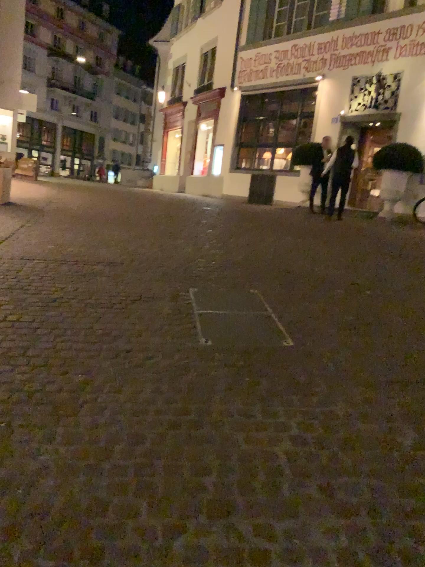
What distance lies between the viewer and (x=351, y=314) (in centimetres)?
384

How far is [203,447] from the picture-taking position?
6.78ft

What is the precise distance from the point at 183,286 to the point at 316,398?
80.9 inches

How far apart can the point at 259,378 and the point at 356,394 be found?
54 centimetres

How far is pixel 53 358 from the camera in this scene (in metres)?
2.78

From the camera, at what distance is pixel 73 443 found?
2.04m

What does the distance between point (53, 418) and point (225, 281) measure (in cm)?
259

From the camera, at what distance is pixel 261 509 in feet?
5.65

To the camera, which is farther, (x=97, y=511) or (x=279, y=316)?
(x=279, y=316)

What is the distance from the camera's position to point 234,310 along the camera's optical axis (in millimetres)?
3775

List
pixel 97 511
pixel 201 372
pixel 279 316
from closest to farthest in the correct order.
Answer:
pixel 97 511
pixel 201 372
pixel 279 316

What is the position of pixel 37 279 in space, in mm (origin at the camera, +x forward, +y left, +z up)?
(4238, 1565, -16)

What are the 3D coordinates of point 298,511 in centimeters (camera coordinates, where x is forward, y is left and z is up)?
(173, -32, -86)

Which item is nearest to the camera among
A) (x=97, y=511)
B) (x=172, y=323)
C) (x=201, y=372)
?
(x=97, y=511)

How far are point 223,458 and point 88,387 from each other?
87cm

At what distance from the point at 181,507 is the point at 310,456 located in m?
0.63

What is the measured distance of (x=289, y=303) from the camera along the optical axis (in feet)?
13.2

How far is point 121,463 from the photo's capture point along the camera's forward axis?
1.94 m

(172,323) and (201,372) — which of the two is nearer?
(201,372)

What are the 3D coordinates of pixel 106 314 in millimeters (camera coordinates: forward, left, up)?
(3508, 785, -277)

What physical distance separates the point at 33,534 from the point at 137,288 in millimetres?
2705

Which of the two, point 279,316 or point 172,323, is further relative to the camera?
point 279,316

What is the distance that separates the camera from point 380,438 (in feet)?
7.23
